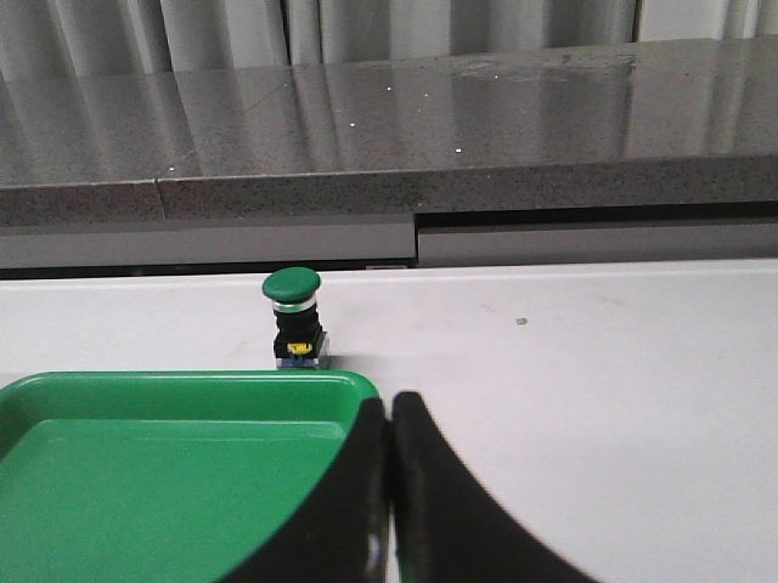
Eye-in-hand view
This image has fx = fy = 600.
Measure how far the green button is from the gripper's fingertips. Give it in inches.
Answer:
10.9 in
